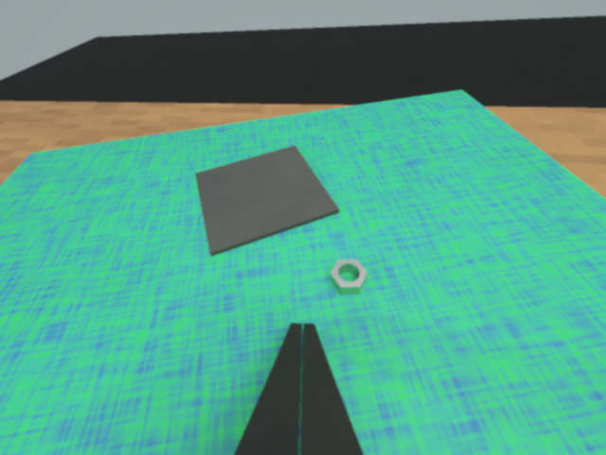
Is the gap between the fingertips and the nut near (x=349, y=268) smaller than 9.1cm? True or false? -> True.
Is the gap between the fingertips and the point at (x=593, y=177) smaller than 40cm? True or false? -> True.
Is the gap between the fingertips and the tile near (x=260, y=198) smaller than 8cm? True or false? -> False.
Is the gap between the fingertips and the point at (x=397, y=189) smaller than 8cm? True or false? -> False.
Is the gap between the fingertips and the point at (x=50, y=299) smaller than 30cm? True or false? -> True.
